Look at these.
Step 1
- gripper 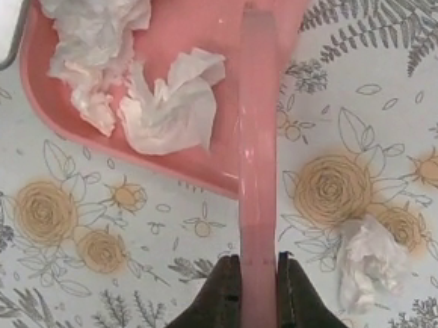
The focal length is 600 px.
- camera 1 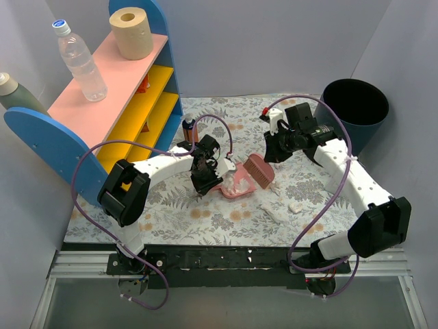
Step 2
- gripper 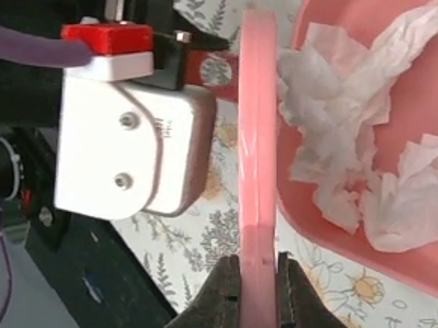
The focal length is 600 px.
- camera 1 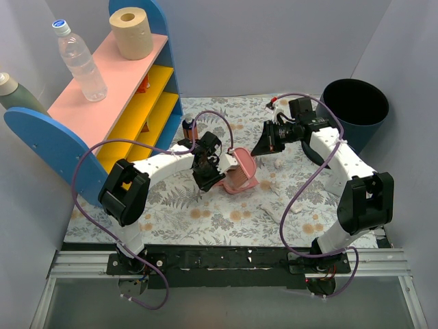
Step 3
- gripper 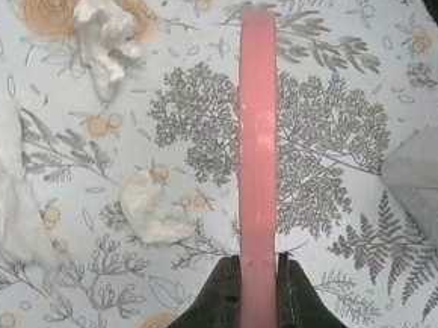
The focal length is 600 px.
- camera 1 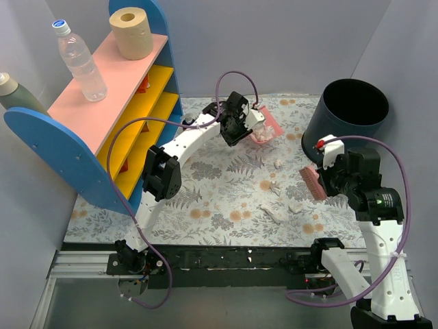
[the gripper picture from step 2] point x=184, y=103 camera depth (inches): 7.4
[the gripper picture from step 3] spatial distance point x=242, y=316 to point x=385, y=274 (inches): 11.9
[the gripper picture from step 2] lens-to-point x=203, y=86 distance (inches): 8.2
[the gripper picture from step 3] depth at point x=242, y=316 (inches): 4.1
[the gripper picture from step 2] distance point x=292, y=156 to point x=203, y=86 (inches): 4.2
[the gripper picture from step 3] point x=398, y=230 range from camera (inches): 15.1
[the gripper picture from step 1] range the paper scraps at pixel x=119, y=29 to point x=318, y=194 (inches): 5.3
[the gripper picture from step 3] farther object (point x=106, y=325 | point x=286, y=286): point x=106, y=325
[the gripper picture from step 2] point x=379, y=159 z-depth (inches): 11.9
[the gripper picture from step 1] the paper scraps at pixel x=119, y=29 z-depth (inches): 12.1
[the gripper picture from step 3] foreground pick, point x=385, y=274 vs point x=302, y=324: point x=302, y=324
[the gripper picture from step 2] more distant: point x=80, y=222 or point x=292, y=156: point x=80, y=222
